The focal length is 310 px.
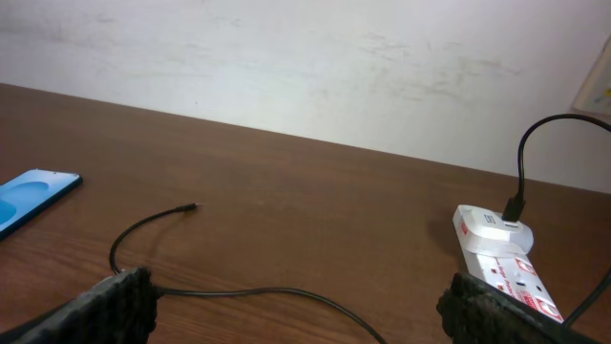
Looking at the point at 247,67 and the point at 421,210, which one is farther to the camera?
the point at 247,67

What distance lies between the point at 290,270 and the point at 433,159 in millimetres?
413

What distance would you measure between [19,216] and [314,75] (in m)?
0.471

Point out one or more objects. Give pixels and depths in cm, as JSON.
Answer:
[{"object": "phone", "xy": [30, 199], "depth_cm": 36.5}]

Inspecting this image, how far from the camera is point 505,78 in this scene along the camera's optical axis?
521mm

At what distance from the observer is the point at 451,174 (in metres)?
0.565

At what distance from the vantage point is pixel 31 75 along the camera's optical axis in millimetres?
699

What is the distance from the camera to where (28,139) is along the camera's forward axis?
0.509 meters

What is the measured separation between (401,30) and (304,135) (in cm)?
25.9

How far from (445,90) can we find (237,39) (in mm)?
390

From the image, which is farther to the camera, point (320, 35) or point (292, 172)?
point (320, 35)

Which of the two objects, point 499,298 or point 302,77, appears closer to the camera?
point 499,298

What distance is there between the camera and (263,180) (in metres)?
0.476

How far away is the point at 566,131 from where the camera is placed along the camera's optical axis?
54.0 centimetres

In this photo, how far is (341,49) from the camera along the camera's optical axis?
55.0cm

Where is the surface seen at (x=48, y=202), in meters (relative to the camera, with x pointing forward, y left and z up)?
(0.368, 0.305, -0.037)

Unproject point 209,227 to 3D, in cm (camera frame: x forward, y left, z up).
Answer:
(36.7, 11.1, -6.7)

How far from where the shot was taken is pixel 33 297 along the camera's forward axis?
26.5cm
